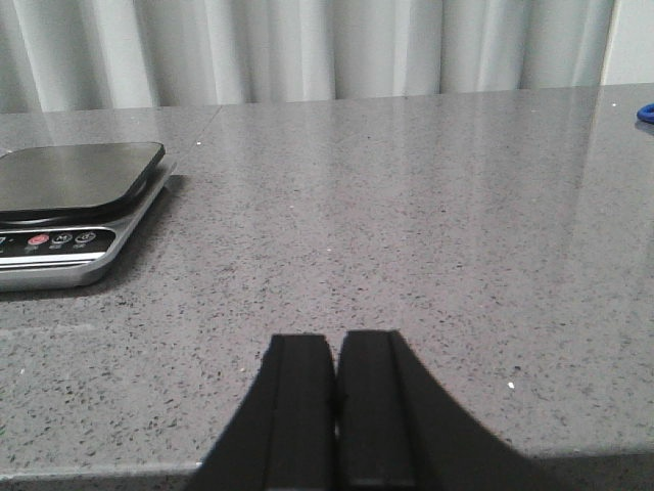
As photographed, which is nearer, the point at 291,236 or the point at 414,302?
the point at 414,302

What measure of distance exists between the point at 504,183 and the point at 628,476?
28.0 cm

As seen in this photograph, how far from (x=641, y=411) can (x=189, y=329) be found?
21.3 cm

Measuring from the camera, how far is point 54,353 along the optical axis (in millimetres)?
258

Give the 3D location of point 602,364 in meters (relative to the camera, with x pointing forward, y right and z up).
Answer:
(0.236, 0.129, -0.061)

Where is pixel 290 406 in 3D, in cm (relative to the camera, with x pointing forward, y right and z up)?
(8.0, -0.5, -2.7)

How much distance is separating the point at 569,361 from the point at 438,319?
0.210 feet

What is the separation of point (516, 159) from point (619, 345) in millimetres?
280

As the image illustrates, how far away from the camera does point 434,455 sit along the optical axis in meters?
0.07

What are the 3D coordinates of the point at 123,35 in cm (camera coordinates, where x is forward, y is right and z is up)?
(73.1, -28.9, 28.5)

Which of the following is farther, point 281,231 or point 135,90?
point 135,90

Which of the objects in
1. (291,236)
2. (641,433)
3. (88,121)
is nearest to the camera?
(641,433)

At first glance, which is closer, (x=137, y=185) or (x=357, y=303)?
(x=357, y=303)

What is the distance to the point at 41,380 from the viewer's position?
241mm

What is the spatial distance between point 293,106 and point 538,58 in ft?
1.24

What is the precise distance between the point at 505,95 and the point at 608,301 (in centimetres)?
52.7

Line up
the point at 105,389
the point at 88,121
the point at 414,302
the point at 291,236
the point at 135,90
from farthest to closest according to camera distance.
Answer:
the point at 135,90, the point at 88,121, the point at 291,236, the point at 414,302, the point at 105,389

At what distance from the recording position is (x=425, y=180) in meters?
0.45

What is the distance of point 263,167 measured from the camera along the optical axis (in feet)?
1.64

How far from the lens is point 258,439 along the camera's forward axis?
0.237ft

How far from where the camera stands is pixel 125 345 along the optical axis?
262mm

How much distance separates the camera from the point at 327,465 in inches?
2.68

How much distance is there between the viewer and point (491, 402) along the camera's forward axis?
218 mm
